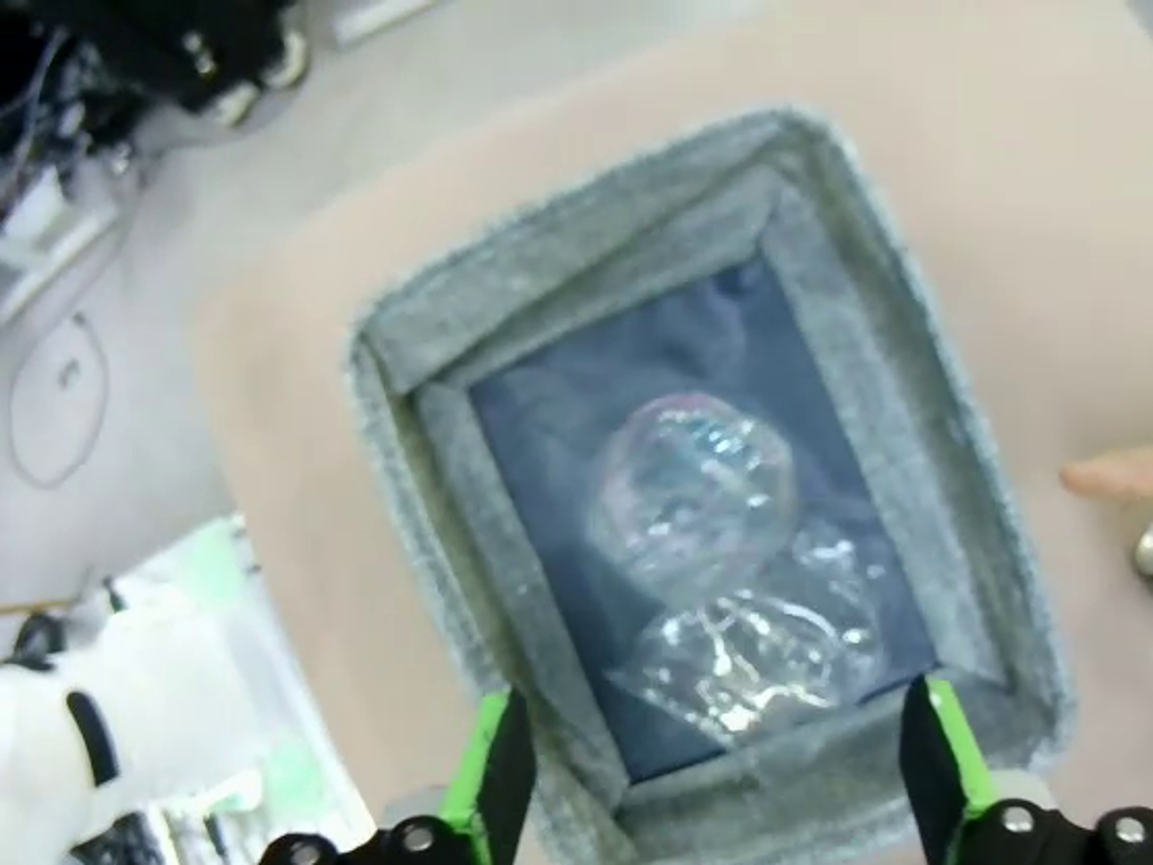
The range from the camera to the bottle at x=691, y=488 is 34.4cm.
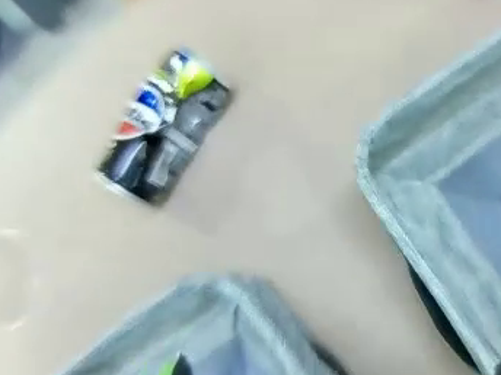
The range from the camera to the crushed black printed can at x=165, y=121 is 34.9cm.
